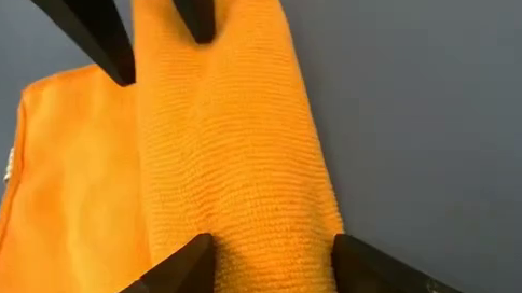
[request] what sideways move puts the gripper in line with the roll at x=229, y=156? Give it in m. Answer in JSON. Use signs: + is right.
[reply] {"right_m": -0.014}
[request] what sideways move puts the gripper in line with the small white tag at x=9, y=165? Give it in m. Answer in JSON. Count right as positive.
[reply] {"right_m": -0.142}
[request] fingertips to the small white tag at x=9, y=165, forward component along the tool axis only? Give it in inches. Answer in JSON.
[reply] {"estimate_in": 3.6}
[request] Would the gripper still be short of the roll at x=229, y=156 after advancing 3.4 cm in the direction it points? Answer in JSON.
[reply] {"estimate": false}
